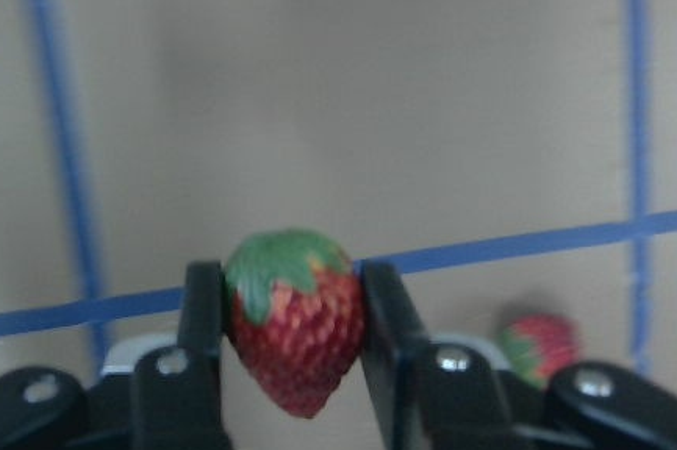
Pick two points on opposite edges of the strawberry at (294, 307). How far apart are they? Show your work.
True size ~ 3.8 cm
Edges: (289, 230), (303, 417)
Size in the image = sqrt((303 - 289)**2 + (417 - 230)**2) = 188 px
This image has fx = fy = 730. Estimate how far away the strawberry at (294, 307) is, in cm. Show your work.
Distance = focal length * true size / size in the image = 730 * 3.8 / 188 = 14.8 cm
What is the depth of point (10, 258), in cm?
27.4
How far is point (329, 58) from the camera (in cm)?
28.1
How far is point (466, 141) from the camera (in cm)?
29.8
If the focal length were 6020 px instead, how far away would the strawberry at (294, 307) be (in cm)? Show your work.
Distance = focal length * true size / size in the image = 6020 * 3.8 / 188 = 121.7 cm
